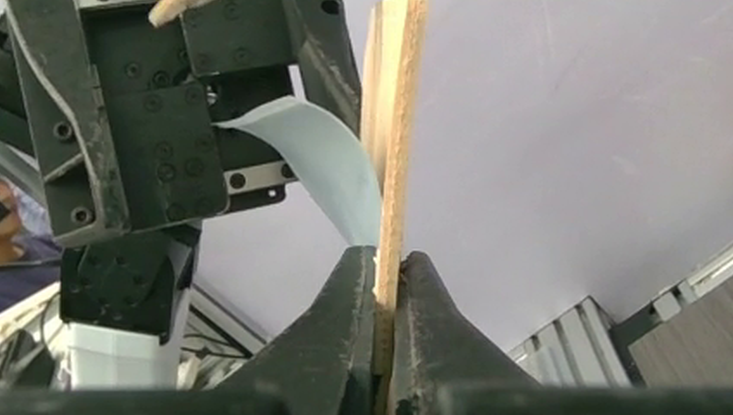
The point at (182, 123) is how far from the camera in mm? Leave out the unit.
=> 269
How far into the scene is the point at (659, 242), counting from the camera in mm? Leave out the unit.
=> 767
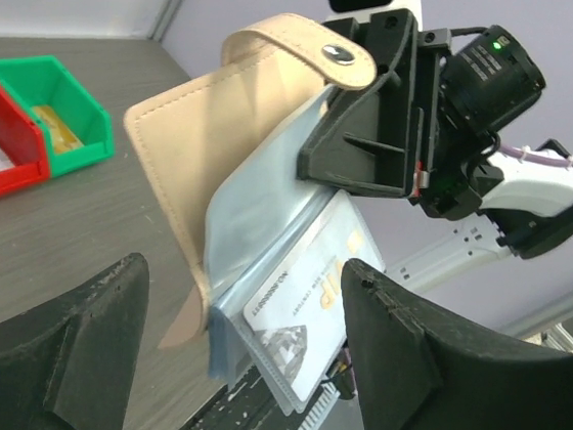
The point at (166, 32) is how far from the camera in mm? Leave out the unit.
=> 1060
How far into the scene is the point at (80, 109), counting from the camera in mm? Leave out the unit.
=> 669
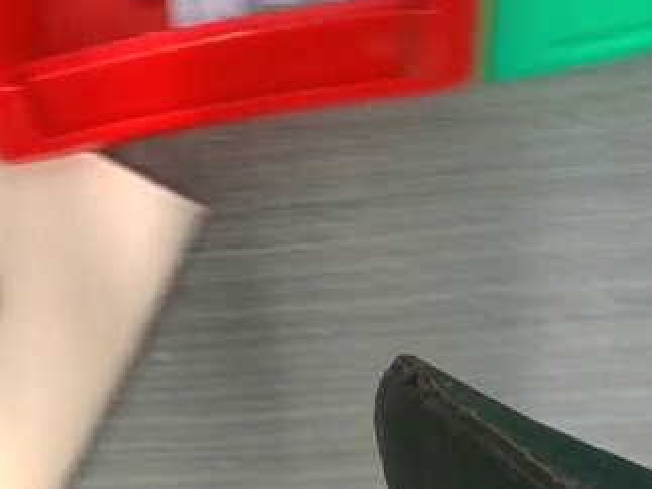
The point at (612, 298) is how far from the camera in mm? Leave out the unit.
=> 250
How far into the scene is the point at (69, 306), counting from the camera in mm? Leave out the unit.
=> 224
